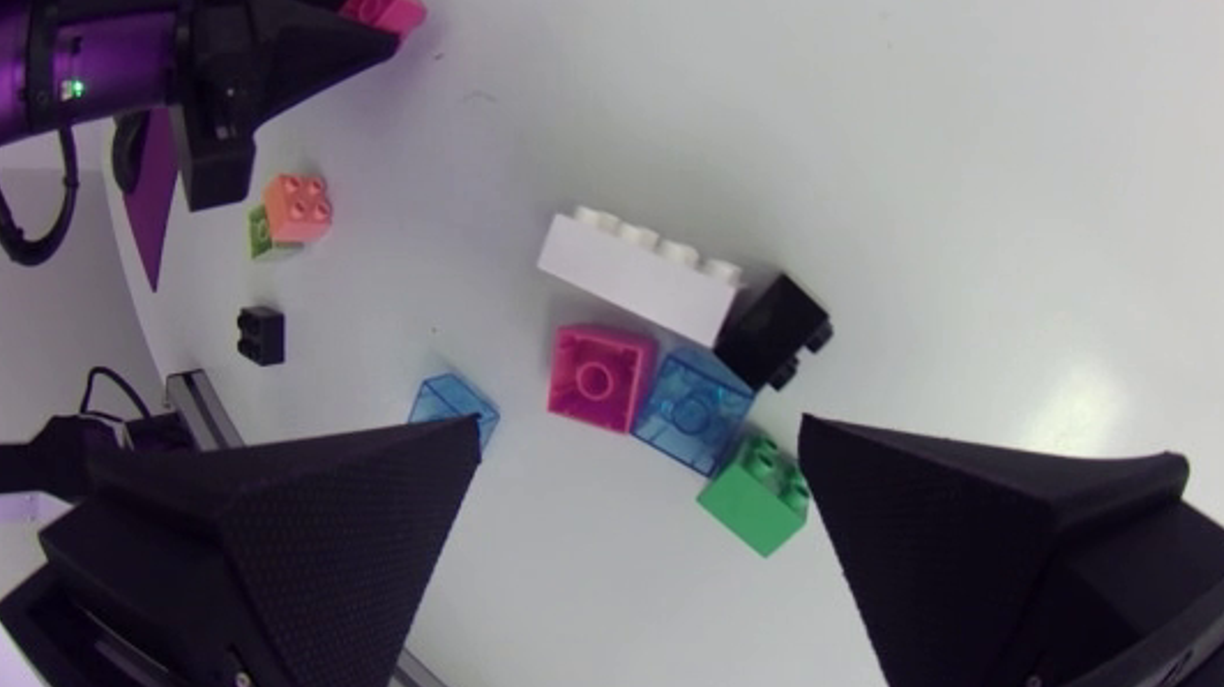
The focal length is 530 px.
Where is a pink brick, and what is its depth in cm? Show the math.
Position in the image: (602, 356)
Edges: (589, 422), (610, 328)
Apparent size = √((610 − 589)² + (422 − 328)²) = 96 px
Actual size ≈ 3.4 cm
Depth = focal length × actual size ÷ apparent size = 530 × 3.4 ÷ 96 = 18.8 cm
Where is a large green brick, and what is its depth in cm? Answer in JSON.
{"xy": [754, 496], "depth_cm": 15.1}
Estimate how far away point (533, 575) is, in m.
0.217
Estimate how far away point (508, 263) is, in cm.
21.1
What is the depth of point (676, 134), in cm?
18.5
